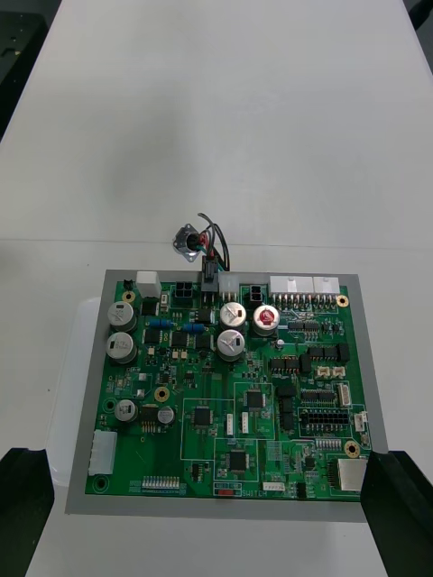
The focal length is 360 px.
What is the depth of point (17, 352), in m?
0.387
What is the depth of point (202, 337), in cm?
24.9
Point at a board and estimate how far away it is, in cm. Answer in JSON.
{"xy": [265, 421], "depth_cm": 22.6}
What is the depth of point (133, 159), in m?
0.529
